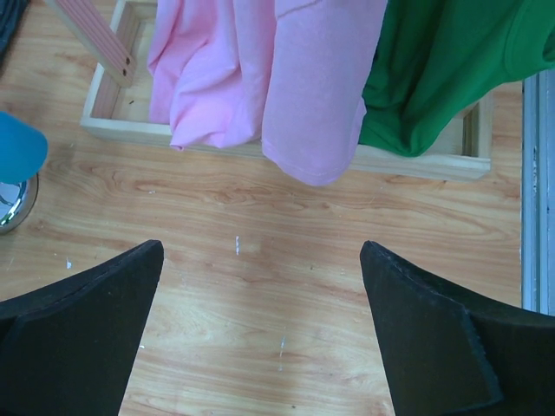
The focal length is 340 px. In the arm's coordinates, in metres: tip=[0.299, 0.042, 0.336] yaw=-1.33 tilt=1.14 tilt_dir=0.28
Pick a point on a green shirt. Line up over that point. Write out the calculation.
Green shirt: at (444, 51)
Spot straight below the gripper: (290, 284)
Gap right in the picture ≈ 0.151 m
Gap up in the picture ≈ 0.200 m
Picture right, in the arm's axes = (cos(yaw), sin(yaw)) = (cos(-1.33), sin(-1.33)) = (0.238, -0.971)
Picture up, in the arm's axes = (-sin(yaw), cos(yaw)) = (0.971, 0.238)
Move = gap right × picture right + gap up × picture up = 0.151 × (0.238, -0.971) + 0.200 × (0.971, 0.238) = (0.230, -0.099) m
Goal = tip + move = (0.299, 0.042) + (0.230, -0.099) = (0.529, -0.057) m
Distance to move = √(0.230² + (-0.099)²) = 0.250 m
Already lined up (within 0.02 m)? 0.250 ≥ 0.02, so no
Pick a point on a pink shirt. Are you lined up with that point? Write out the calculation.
Pink shirt: at (244, 69)
Spot straight below the gripper: (290, 284)
Gap right in the picture ≈ -0.030 m
Gap up in the picture ≈ 0.171 m
Picture right, in the arm's axes = (cos(yaw), sin(yaw)) = (cos(-1.33), sin(-1.33)) = (0.238, -0.971)
Picture up, in the arm's axes = (-sin(yaw), cos(yaw)) = (0.971, 0.238)
Move = gap right × picture right + gap up × picture up = -0.030 × (0.238, -0.971) + 0.171 × (0.971, 0.238) = (0.159, 0.070) m
Goal = tip + move = (0.299, 0.042) + (0.159, 0.070) = (0.458, 0.112) m
Distance to move = √(0.159² + 0.070²) = 0.174 m
Lined up (within 0.02 m)? 0.174 ≥ 0.02, so no
